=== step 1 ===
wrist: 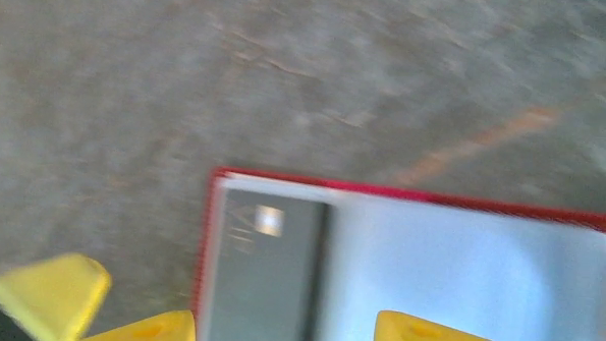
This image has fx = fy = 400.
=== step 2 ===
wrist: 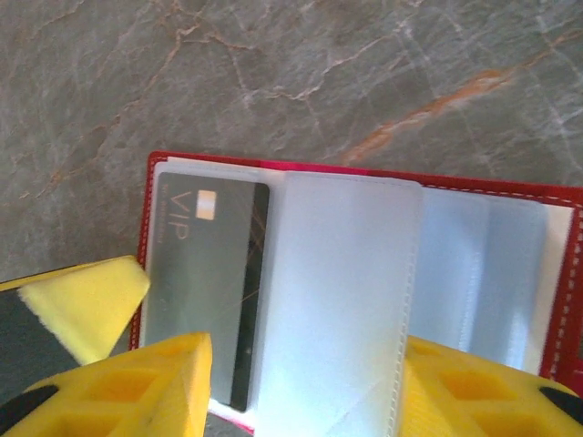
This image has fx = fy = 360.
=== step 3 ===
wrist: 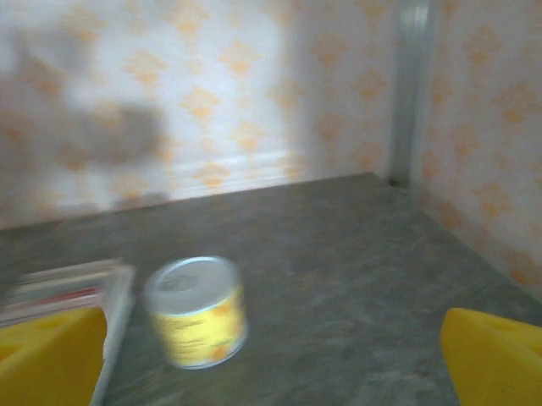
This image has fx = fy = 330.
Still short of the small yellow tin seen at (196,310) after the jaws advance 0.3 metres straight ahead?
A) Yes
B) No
B)
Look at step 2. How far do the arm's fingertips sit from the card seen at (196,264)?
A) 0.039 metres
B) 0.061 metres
B)
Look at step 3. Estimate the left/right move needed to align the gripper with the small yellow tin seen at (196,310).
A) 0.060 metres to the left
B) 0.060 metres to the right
A)
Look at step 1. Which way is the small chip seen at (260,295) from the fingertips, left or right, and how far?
0.010 metres to the left.
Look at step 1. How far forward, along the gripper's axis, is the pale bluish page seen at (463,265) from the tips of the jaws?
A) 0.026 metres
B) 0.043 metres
A)
